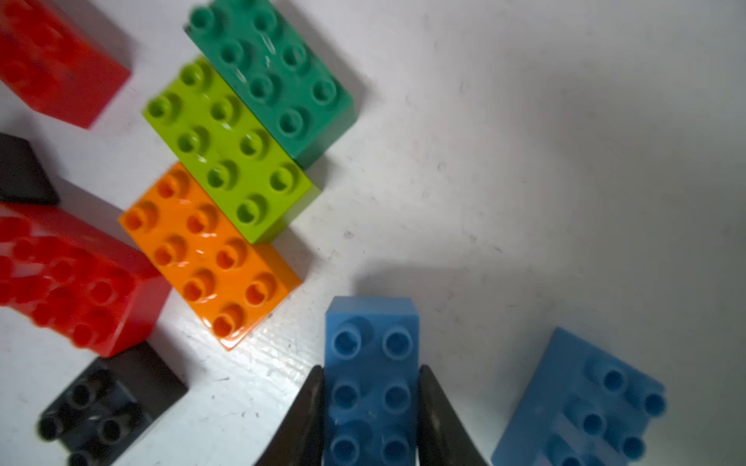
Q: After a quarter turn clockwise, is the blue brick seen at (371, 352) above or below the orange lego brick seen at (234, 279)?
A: below
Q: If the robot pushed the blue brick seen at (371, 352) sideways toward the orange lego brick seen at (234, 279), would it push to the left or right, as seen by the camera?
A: left
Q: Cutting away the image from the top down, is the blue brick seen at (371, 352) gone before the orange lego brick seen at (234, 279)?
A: no
